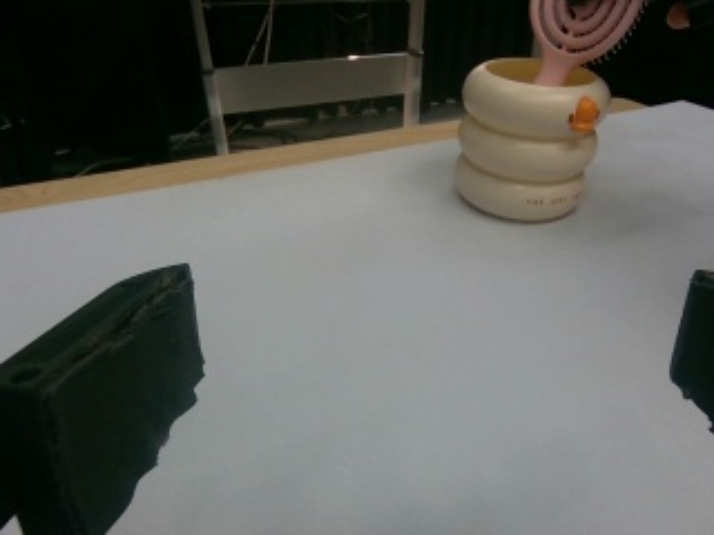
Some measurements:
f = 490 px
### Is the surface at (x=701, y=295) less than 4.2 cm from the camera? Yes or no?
no

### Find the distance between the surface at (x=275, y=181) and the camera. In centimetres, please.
41.4

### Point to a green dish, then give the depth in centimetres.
not visible

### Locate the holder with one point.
(x=525, y=150)

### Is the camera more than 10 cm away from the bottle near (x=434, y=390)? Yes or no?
no bottle visible

